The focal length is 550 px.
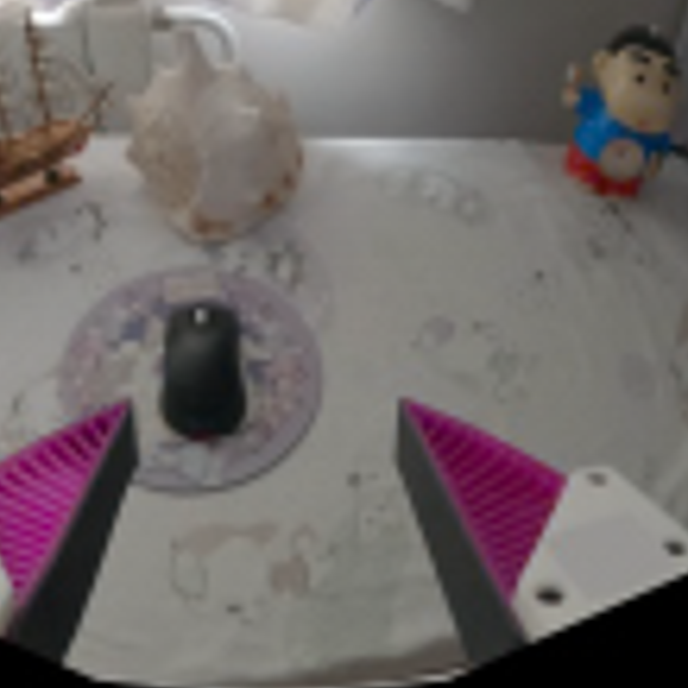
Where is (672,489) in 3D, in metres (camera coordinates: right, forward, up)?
(0.315, 0.447, -0.162)

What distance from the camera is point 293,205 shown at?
59.0 cm

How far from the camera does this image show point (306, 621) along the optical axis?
36.4 cm

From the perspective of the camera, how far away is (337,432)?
1.485 feet

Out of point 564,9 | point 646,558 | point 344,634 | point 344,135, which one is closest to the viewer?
point 646,558

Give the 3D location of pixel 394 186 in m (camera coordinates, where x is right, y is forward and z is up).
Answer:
(0.061, 0.627, 0.182)

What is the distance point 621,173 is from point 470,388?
371 mm

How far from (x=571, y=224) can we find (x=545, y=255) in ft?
0.240

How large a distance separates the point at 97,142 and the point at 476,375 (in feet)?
1.706

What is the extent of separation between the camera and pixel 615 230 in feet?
2.065

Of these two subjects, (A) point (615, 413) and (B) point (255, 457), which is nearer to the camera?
(B) point (255, 457)

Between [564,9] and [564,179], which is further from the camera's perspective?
[564,9]

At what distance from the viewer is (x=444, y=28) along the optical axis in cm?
77.9

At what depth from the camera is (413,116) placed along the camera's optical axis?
3.017ft

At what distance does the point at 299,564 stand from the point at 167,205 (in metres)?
0.384

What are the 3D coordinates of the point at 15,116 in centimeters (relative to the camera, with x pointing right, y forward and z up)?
(-35.2, 47.9, 22.8)

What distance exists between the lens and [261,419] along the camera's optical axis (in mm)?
446

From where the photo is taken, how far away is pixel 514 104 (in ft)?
2.980

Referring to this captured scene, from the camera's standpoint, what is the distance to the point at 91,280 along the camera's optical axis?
0.493 m

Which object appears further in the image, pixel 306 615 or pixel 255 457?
pixel 255 457

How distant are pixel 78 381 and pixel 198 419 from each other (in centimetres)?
11.3

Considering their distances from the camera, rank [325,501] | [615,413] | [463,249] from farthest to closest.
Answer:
1. [463,249]
2. [615,413]
3. [325,501]

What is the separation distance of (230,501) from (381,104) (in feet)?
2.423
